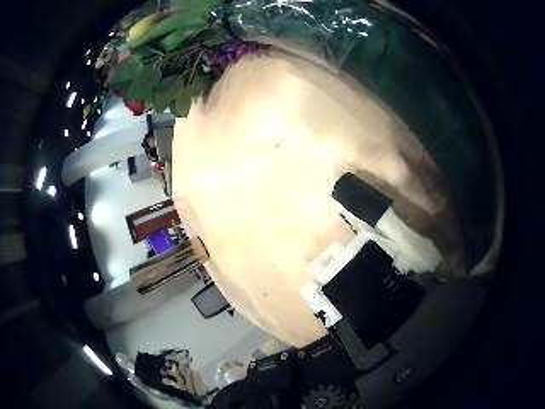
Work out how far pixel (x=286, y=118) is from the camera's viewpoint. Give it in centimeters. Estimated at 8.4 cm.
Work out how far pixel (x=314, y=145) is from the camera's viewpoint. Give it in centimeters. Estimated at 7.9 cm.
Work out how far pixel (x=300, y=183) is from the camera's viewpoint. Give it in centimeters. Estimated at 9.5 cm.
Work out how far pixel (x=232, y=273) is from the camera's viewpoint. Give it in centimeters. Estimated at 29.3 cm.
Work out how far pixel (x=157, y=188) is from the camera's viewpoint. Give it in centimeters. Estimated at 336.8 cm.
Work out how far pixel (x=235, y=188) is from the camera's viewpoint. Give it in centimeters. Estimated at 15.5 cm.
